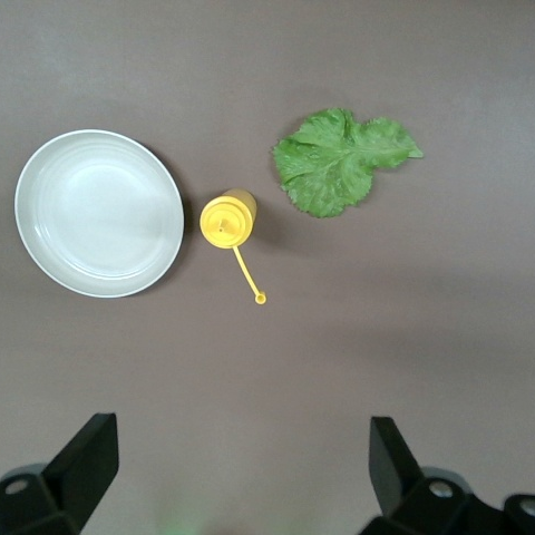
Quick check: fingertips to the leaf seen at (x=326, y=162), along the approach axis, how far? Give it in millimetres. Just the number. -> 360
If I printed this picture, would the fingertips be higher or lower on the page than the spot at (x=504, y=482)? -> higher
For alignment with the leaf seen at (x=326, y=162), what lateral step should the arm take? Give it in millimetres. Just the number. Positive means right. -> +73
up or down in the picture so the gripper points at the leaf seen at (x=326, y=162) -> up
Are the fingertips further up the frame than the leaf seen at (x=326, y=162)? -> no
